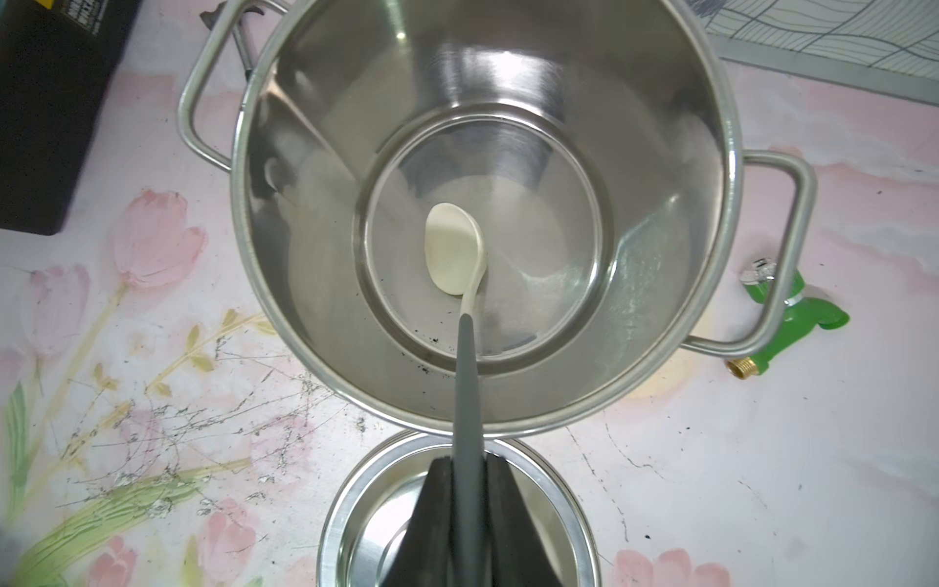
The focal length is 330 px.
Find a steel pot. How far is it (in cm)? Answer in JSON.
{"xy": [552, 115], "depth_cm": 31.3}
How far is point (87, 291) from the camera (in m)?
0.367
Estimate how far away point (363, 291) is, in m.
0.328
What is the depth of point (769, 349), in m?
0.289
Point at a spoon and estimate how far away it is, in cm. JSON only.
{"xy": [448, 265], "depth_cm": 30.1}
